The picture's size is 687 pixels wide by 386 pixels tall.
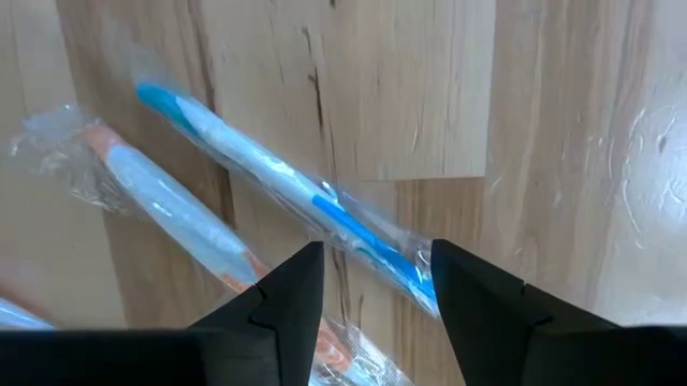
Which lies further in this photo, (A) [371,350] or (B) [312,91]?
(A) [371,350]

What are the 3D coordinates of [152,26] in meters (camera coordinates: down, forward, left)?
(-0.050, 0.104, 0.059)

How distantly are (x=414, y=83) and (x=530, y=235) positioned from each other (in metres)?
0.071

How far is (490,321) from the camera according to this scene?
7.1 centimetres

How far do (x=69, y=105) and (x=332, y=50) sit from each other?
83 millimetres

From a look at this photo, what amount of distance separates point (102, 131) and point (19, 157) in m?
0.027

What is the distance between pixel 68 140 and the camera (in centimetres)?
10.9

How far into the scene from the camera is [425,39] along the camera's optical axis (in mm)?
110

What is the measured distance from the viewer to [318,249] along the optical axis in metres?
0.097

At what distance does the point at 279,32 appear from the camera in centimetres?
10.7

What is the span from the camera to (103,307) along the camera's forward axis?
0.406ft

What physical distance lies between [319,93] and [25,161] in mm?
96

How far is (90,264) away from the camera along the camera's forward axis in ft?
0.393

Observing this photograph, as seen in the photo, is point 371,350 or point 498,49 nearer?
point 498,49

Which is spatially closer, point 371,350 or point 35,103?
point 35,103

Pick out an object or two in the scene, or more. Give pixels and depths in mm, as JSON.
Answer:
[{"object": "blue-handled toothbrush", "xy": [268, 166], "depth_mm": 115}]

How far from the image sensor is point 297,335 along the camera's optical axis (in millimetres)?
72

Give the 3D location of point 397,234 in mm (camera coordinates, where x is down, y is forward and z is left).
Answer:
(15, 125, -17)
